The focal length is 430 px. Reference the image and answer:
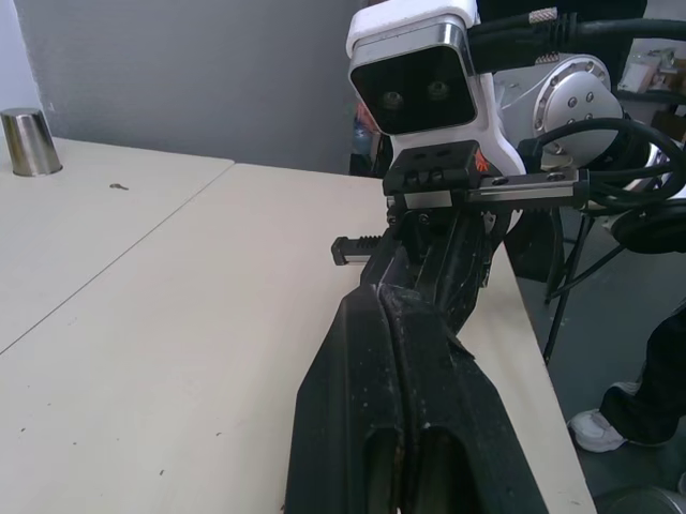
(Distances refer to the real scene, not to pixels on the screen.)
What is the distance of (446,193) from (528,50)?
54mm

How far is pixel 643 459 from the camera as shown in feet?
3.184

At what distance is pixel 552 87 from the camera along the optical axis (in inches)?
8.94

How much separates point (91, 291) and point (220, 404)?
0.552ft

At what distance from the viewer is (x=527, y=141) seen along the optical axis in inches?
8.90

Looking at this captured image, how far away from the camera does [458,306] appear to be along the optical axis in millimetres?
145

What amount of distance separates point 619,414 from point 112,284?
3.622 feet

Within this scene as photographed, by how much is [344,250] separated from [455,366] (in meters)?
0.148

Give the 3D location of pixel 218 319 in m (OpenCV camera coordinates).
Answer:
(-0.096, 0.047, 0.324)

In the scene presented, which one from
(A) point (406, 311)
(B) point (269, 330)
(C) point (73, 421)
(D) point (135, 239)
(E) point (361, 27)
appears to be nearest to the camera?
(A) point (406, 311)

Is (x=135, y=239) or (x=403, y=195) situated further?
(x=135, y=239)

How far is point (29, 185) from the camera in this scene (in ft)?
1.709

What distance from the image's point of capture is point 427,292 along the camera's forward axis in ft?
0.455

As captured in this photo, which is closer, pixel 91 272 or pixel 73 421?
pixel 73 421

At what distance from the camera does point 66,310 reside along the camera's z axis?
32.2 centimetres

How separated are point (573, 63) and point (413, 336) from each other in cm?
22.9

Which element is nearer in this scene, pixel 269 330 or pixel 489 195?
pixel 489 195

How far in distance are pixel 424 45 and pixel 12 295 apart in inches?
14.51

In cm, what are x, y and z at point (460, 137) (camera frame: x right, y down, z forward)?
(4.5, -4.7, 16.3)

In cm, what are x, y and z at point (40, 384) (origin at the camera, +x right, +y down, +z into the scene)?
(-19.1, 8.0, 26.1)

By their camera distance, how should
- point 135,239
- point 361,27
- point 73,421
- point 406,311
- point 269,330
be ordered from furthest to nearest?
1. point 135,239
2. point 269,330
3. point 73,421
4. point 361,27
5. point 406,311

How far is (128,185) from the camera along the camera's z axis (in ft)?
1.753

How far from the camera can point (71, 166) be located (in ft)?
1.911
